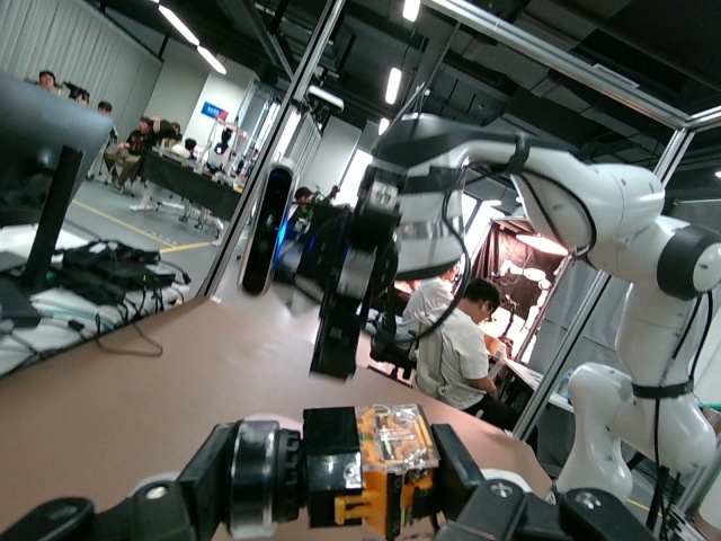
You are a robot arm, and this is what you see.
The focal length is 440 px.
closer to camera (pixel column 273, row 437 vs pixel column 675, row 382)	Pixel column 273, row 437.
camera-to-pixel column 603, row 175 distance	494 millimetres.
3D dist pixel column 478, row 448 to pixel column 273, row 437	1247 millimetres.
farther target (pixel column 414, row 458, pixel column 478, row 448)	Pixel column 478, row 448.
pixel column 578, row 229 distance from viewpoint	490 millimetres.
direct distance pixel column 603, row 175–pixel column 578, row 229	69 millimetres.
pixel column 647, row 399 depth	685 millimetres.
